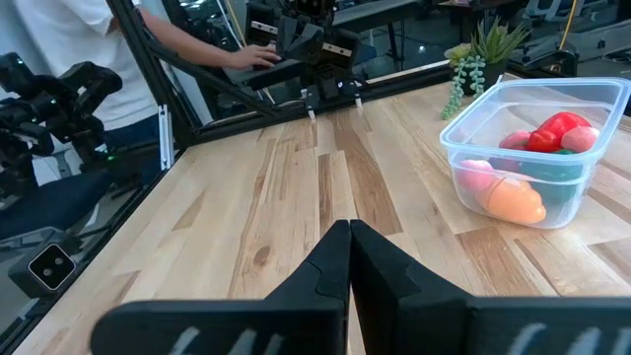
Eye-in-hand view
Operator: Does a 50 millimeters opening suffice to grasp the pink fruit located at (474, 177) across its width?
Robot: yes
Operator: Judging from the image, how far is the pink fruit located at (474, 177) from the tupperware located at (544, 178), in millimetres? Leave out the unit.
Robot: 56
